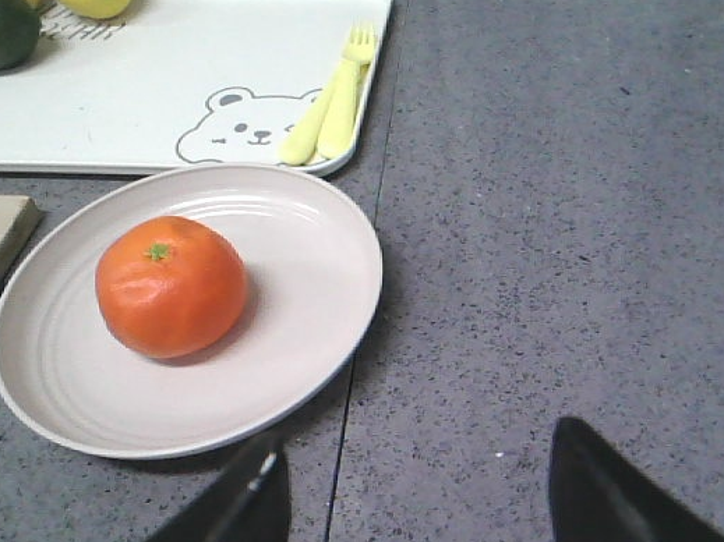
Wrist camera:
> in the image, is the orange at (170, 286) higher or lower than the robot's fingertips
higher
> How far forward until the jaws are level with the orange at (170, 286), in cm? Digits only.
21.1
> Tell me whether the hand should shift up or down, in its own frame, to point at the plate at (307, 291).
down
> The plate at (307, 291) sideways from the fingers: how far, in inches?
left: 2.3
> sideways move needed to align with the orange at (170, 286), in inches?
left: 4.6
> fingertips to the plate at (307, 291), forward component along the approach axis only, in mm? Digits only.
252
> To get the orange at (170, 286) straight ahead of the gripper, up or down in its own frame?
down
